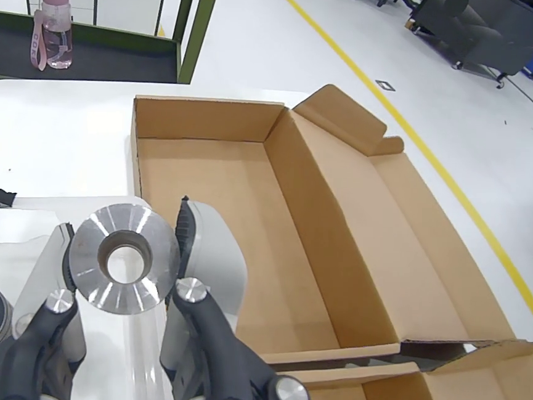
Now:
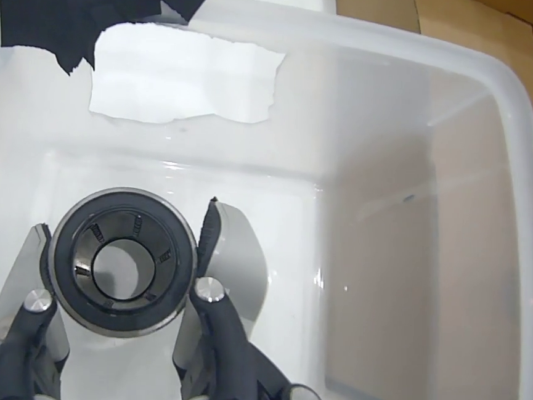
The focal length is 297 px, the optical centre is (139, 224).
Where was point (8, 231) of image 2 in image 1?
out of view
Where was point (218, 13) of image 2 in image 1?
[20, 202]
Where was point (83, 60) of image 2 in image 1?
out of view
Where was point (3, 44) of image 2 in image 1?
out of view
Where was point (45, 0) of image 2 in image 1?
out of view
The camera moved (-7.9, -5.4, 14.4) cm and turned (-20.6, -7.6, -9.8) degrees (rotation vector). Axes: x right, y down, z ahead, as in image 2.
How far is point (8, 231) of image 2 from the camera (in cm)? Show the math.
In image 1: out of view, so can't triangulate
Depth by eye: about 17.1 cm
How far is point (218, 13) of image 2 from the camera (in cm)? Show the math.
In image 1: (20, 202)
Lens distortion: too large to triangulate
Depth by eye: about 8.7 cm
